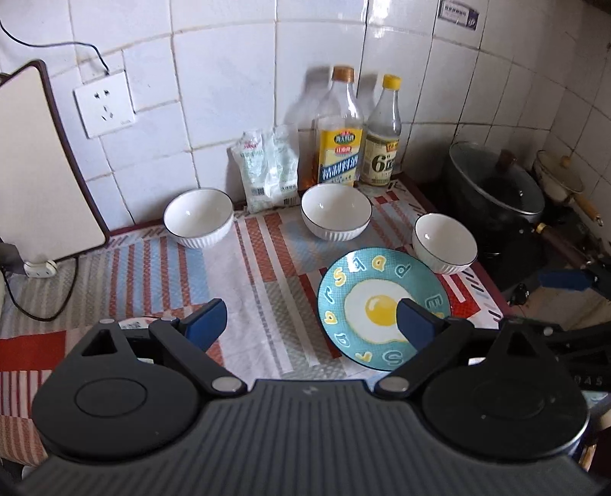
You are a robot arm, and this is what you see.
Query: Let's figure out how wide the packet near (266,157) is.
Result: Looks like 103mm.
